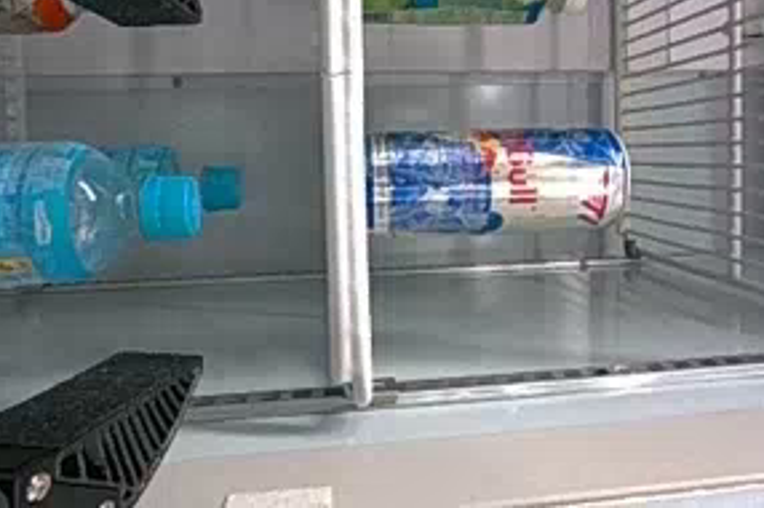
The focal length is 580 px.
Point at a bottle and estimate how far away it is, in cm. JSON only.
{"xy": [41, 212], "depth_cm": 24.3}
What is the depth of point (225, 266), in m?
0.55
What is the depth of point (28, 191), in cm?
24.3
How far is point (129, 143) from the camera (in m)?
0.54
